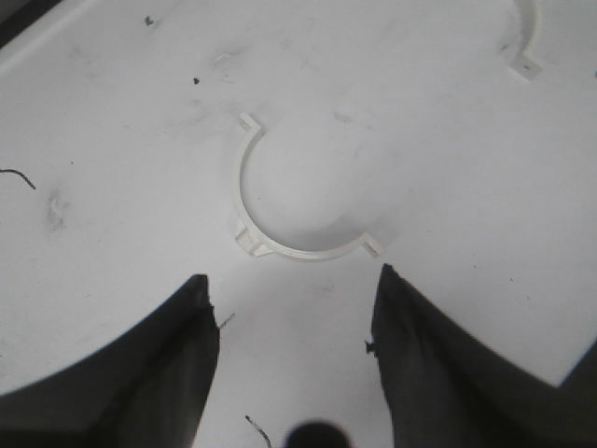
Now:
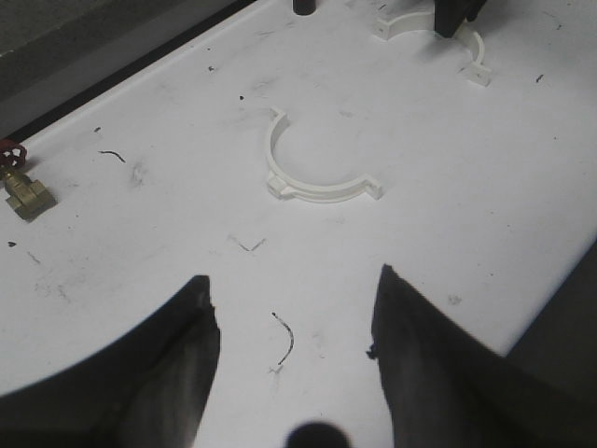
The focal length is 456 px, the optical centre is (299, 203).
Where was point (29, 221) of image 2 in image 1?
out of view
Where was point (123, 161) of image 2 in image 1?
[33, 186]
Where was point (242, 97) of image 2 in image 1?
[196, 80]
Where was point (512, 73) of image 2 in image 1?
[569, 59]
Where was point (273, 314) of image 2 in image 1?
[247, 417]
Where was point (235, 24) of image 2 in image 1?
out of view
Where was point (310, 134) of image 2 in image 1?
[293, 151]
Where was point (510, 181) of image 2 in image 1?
[543, 238]
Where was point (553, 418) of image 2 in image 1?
on the gripper
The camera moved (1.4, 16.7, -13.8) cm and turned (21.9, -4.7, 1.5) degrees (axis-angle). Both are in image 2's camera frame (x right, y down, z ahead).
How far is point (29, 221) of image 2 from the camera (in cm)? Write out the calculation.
Same point in image 1: out of view, so can't triangulate
Estimated depth ≈ 44.0 cm
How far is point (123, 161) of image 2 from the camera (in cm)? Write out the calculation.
Same point in image 1: (33, 186)
Lens distortion: small
Corrected for the turn = (33, 186) rotated by (-21.9, 4.7, -1.5) degrees = (68, 370)
Disparity in y = 370 - 161 = 209 px
Pixels from centre = 370 - 203 = 167 px
Depth = (focal length × move down - pixels from centre × move ahead) / disparity = (456 × 16.7 - 167 × (-13.8)) / 209 = (7615.2 - (-2304.6)) / 209 = 9919.8 / 209 = 47.5 cm
